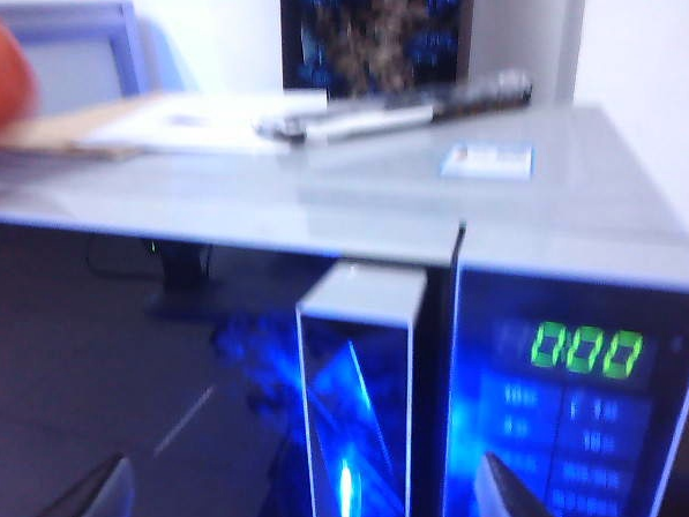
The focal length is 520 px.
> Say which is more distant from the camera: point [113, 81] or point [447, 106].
point [113, 81]
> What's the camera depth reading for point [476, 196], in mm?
228 mm
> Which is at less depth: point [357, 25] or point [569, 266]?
point [569, 266]
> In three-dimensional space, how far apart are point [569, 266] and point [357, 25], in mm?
531 mm
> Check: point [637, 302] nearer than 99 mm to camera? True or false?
false
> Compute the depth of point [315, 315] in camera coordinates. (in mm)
160 mm
